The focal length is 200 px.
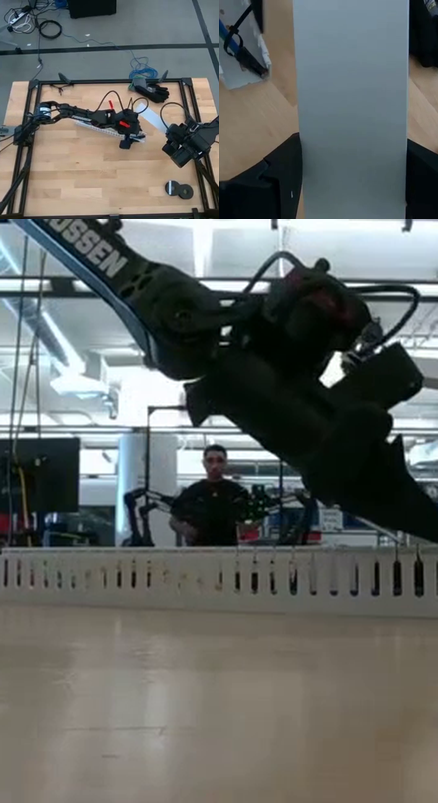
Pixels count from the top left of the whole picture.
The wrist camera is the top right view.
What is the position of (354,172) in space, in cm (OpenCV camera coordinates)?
(1.2, 2.9, 9.2)

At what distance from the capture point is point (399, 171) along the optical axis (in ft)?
0.288

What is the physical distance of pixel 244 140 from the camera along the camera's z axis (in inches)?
8.82

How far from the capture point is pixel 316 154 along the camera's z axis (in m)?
0.092

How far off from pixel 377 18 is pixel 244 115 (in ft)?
0.636

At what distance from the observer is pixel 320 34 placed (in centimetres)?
8.6

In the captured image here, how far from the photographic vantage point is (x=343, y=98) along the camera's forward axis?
8.8 cm

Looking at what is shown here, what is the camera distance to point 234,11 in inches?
9.94

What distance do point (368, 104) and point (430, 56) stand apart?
0.284 meters

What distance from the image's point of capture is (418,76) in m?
0.324

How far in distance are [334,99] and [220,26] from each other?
0.220 metres

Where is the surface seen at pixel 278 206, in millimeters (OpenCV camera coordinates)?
(-17, 32, 66)

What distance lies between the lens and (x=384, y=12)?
0.081 metres

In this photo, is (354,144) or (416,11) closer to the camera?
(354,144)

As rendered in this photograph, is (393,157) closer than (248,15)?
Yes

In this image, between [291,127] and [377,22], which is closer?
[377,22]

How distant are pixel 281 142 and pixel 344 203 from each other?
15.5 centimetres
